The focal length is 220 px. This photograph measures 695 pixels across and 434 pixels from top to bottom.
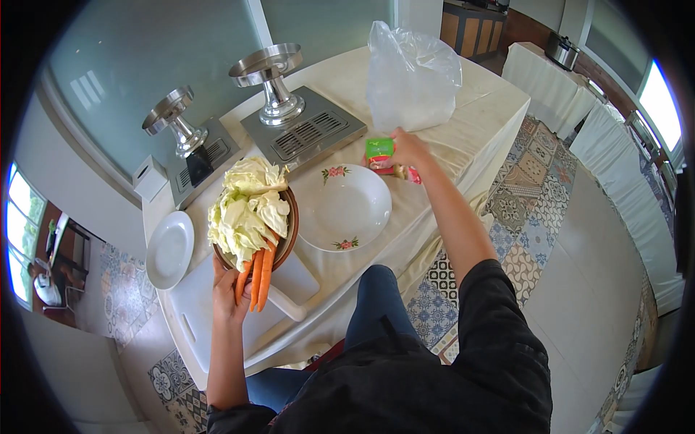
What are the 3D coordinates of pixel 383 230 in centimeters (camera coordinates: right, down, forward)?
(6.3, 1.5, 43.7)

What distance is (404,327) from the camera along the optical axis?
20.71 inches

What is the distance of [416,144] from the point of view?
41.2 centimetres

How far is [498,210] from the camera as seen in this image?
121.7cm

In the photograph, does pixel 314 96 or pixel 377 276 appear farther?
pixel 377 276

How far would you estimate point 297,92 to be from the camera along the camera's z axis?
645 mm

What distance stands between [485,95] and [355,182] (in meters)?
0.683

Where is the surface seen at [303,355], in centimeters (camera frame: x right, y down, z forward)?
(-20.5, 57.3, 82.1)

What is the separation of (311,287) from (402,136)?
14.29 inches

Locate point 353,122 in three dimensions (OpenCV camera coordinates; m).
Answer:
(0.006, -0.264, 0.545)

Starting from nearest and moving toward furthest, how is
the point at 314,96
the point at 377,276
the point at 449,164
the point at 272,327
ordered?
the point at 272,327
the point at 449,164
the point at 314,96
the point at 377,276

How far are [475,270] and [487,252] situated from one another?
0.039m

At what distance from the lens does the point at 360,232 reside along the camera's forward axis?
1.420ft

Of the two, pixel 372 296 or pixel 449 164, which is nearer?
pixel 449 164

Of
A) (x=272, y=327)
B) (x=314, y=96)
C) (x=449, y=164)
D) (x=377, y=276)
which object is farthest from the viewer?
(x=377, y=276)

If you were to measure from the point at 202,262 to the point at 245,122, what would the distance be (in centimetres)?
45.1

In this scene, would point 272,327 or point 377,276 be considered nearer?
point 272,327

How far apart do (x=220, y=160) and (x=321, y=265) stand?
42.7 centimetres

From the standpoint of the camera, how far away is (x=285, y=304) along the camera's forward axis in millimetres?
368

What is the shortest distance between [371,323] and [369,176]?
37.0 cm

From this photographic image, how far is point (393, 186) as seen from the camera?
499mm

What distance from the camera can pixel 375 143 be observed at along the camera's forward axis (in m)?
0.515

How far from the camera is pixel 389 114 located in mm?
476
